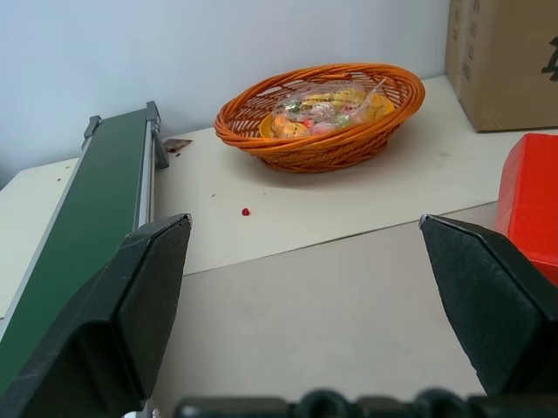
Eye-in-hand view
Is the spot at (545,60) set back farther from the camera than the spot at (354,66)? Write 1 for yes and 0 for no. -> 0
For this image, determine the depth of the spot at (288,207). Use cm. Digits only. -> 39
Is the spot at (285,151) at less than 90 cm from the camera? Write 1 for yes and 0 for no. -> 1
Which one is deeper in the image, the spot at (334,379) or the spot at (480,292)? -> spot at (334,379)
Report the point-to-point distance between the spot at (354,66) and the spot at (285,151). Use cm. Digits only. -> 25
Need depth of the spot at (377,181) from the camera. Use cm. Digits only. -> 40
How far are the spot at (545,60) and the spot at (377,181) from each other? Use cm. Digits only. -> 23
